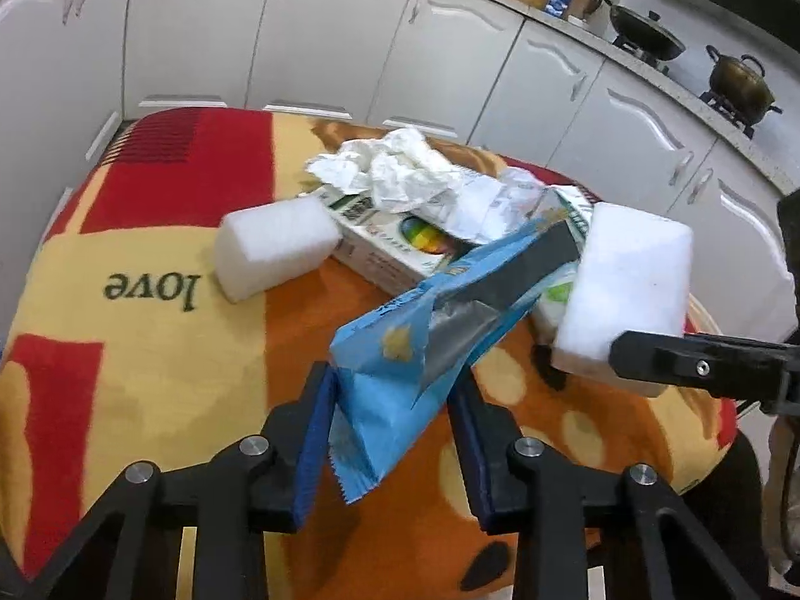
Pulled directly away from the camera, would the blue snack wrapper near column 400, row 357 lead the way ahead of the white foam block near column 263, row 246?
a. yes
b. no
b.
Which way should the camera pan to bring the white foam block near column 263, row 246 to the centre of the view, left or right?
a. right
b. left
b.
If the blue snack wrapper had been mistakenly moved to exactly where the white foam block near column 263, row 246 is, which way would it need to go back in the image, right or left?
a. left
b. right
b.
